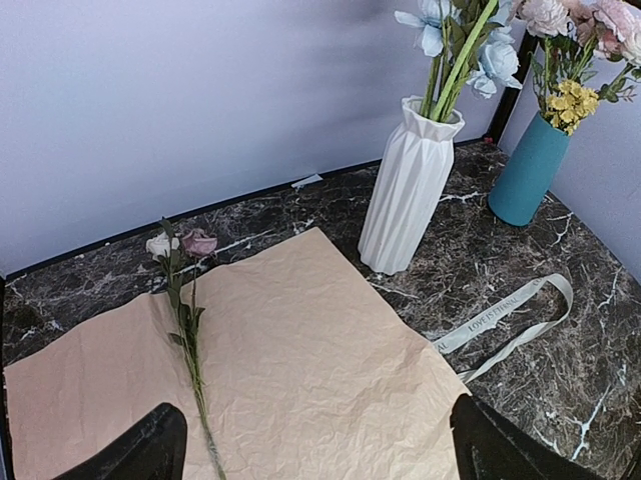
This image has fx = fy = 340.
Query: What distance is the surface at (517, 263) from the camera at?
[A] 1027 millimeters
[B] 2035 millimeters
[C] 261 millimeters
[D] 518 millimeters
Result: D
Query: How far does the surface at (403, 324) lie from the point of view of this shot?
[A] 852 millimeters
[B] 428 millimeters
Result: B
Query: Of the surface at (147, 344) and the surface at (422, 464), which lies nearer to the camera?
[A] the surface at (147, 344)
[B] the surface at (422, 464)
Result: B
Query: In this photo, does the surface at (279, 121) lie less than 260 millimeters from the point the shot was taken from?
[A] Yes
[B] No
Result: B
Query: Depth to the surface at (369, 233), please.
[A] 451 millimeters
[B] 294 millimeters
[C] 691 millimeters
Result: A
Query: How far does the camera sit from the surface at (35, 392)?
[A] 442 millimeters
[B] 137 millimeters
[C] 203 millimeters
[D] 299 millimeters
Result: D
